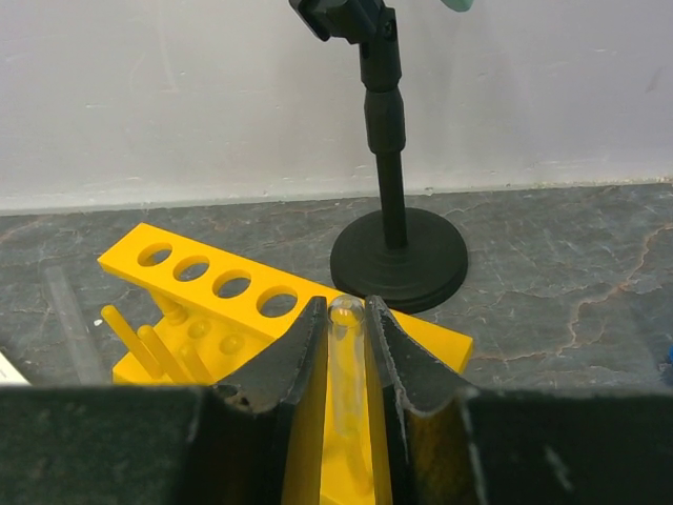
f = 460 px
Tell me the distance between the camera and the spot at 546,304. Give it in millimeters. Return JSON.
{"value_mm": 318}

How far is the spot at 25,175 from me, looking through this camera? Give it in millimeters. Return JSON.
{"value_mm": 521}

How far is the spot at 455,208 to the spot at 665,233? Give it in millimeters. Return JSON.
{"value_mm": 165}

